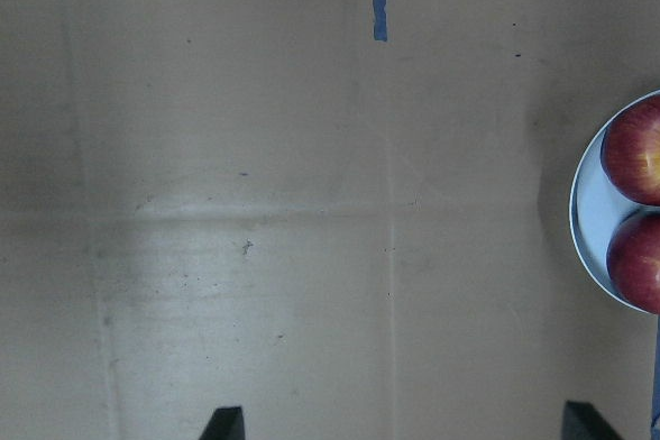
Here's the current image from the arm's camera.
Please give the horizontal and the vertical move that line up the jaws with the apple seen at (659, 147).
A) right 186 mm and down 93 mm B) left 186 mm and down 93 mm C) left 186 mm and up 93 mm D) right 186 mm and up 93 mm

D) right 186 mm and up 93 mm

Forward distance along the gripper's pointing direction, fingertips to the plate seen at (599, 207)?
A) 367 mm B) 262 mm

B) 262 mm

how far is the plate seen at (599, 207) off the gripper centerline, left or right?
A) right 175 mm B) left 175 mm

A) right 175 mm

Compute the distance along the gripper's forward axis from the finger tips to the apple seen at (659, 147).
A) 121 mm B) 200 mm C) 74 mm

B) 200 mm

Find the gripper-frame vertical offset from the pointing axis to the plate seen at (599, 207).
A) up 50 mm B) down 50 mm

A) up 50 mm

